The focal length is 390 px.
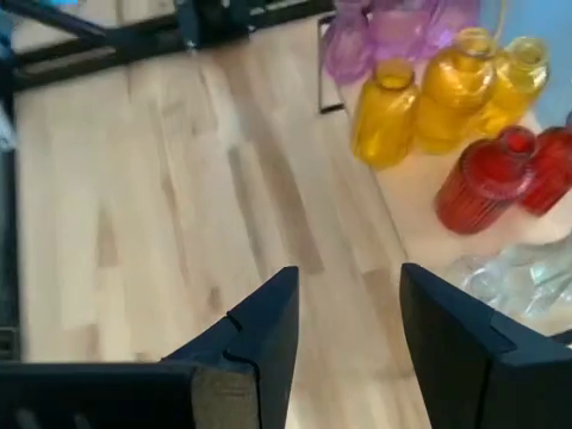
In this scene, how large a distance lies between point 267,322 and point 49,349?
22.15 inches

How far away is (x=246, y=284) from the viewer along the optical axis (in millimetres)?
527

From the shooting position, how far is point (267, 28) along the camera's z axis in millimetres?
689

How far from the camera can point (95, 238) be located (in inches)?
22.54

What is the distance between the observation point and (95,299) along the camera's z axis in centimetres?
53.9

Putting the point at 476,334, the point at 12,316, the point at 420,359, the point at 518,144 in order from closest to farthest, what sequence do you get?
1. the point at 476,334
2. the point at 420,359
3. the point at 518,144
4. the point at 12,316

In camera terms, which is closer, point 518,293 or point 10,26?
point 518,293

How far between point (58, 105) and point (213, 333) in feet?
2.39

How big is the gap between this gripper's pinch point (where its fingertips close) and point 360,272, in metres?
0.42

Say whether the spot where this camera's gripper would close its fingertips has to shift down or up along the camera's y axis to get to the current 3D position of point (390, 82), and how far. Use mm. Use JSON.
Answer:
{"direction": "up", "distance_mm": 131}

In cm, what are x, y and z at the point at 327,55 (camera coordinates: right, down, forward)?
(4.9, -18.6, 45.1)

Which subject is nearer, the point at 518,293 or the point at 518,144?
the point at 518,144

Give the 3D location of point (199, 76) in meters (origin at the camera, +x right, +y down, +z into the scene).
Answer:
(-0.144, -0.232, 0.664)

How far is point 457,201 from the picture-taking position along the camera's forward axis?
1.092 feet

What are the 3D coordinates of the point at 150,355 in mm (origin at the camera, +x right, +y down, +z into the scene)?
(-171, 180, 505)

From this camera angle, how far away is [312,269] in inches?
20.66

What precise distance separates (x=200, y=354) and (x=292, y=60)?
2.167ft

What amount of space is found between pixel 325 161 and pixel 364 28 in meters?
0.21

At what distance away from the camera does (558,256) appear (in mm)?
296

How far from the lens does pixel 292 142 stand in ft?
1.97

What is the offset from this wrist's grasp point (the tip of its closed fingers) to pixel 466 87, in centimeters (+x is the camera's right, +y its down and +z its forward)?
(13.8, -12.9, 21.6)

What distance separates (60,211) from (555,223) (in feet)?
2.11

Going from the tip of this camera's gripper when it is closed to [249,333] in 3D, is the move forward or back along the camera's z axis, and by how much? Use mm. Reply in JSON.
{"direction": "back", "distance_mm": 40}

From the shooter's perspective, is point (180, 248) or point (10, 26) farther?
point (10, 26)

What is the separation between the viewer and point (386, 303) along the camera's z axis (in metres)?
0.50

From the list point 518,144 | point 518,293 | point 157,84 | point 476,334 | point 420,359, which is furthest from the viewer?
point 157,84
